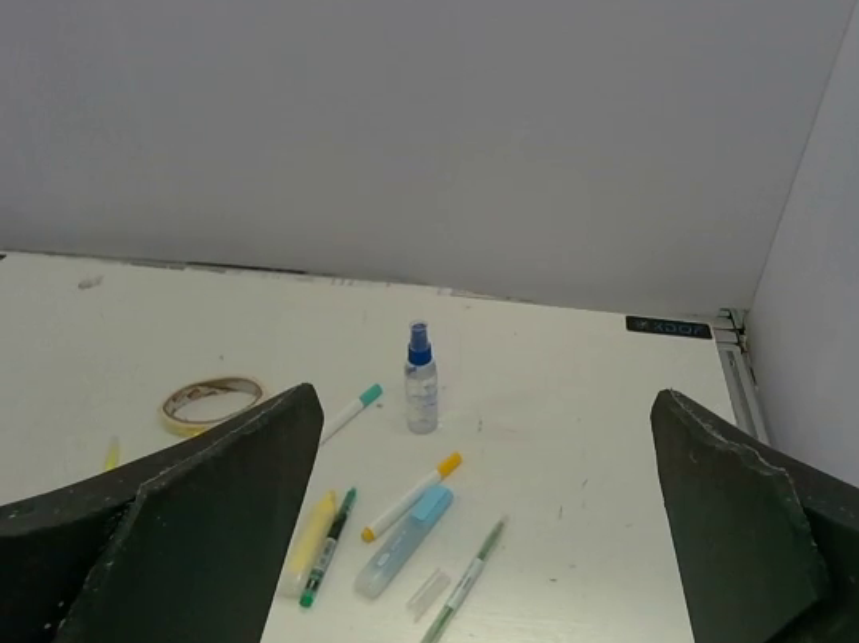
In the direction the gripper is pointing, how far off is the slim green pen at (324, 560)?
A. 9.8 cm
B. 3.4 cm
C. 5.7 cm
A
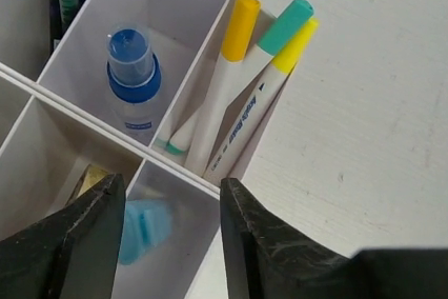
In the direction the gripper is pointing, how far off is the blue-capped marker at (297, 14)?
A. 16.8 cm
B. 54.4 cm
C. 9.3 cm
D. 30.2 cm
C
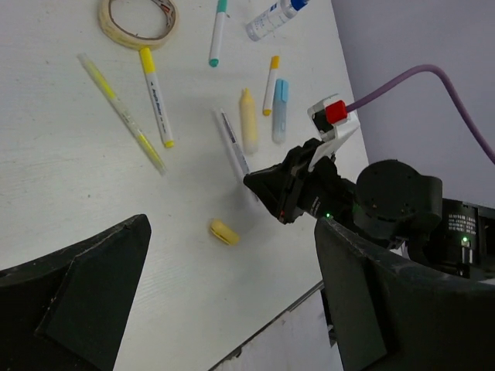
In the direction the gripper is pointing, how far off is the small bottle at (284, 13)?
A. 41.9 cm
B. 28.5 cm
A
